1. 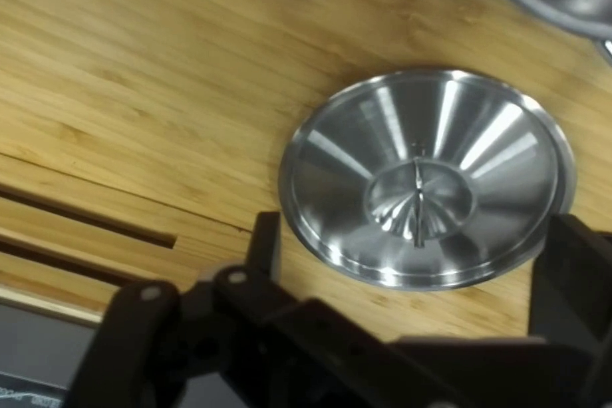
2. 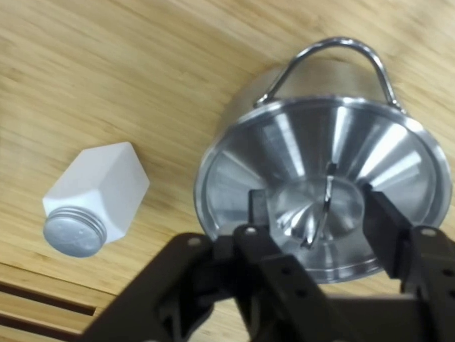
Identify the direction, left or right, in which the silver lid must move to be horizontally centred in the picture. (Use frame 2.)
right
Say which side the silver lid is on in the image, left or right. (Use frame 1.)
right
